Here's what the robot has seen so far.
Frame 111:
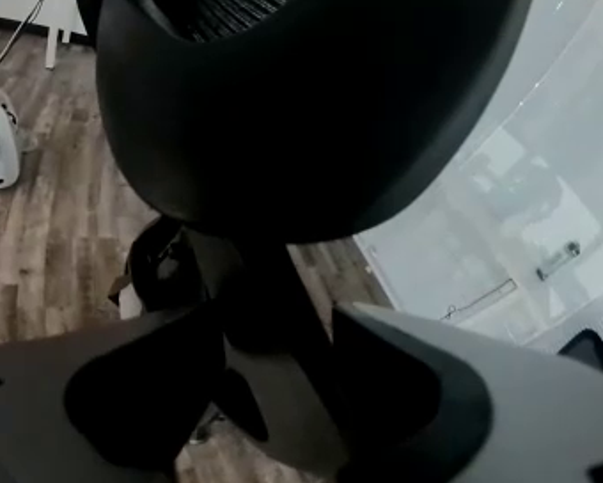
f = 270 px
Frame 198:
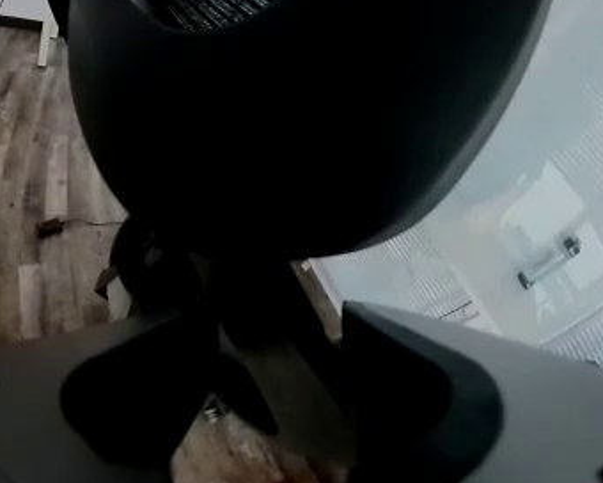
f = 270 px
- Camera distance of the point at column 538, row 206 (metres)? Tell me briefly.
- Depth: 0.82 metres.
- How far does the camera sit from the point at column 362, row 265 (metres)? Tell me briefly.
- 1.39 metres, roughly.
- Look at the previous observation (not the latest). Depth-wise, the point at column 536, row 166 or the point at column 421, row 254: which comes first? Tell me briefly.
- Looks like the point at column 536, row 166.
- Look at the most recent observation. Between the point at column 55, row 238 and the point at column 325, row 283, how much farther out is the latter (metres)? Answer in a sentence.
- The gap is 0.70 metres.
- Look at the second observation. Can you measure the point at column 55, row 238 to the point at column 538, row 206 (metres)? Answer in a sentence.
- It comes to 1.89 metres.
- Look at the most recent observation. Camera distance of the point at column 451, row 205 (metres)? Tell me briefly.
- Looks like 1.06 metres.
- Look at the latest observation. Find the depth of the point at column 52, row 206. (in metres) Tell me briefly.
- Looks like 0.92 metres.
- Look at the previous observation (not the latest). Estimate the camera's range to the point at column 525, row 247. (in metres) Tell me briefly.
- About 1.27 metres.
